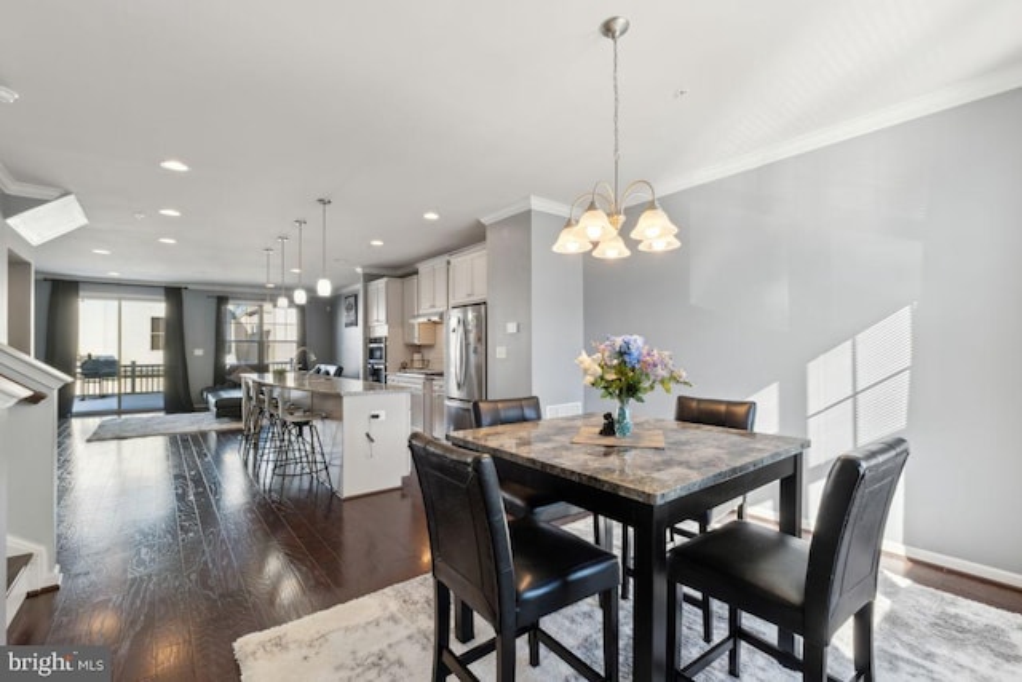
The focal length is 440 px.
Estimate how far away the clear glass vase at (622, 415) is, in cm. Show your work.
Edge pixels: (623, 399), (624, 437)
Physical size ≈ 17.0 cm
Size in pixels = √((624 - 623)² + (437 - 399)²) = 38 px
Depth = focal length · physical size / size in pixels = 440 · 17.0 / 38 = 196.8 cm
